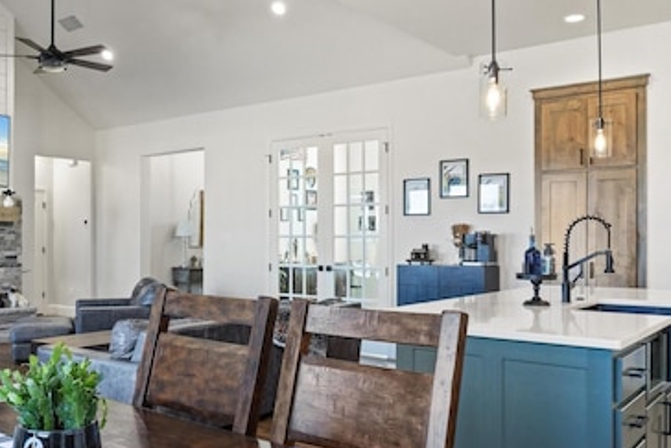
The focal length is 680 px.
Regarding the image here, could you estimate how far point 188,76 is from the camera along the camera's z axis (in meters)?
8.17

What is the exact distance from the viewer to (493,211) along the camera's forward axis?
6465 mm

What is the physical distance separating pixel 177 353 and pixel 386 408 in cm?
62

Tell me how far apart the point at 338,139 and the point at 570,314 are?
476 centimetres

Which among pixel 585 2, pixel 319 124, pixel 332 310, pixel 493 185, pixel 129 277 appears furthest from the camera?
pixel 129 277

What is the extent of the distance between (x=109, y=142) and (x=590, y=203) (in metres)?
6.93

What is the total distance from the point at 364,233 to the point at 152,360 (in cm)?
568

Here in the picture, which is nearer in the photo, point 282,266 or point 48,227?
point 282,266

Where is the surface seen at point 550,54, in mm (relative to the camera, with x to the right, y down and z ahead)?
(1863, -1483, 6180)

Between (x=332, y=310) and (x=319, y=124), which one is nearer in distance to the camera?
(x=332, y=310)

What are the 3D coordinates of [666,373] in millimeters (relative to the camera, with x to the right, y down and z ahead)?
(1406, 641, 3027)

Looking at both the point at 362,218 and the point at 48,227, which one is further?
the point at 48,227

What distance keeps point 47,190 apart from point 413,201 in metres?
6.50

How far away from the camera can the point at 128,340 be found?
3.84 m

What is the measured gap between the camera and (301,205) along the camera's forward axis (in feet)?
25.7

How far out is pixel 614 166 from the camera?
581cm

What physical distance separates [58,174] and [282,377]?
10.1 m

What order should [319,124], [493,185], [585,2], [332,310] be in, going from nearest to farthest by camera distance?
[332,310] → [585,2] → [493,185] → [319,124]

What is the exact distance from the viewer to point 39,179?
10495mm

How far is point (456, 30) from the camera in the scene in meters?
5.69

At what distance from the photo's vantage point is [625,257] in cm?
576

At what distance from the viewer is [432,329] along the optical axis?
1.35 metres

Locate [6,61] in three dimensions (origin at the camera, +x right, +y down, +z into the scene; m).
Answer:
(-4.06, -2.00, 8.15)
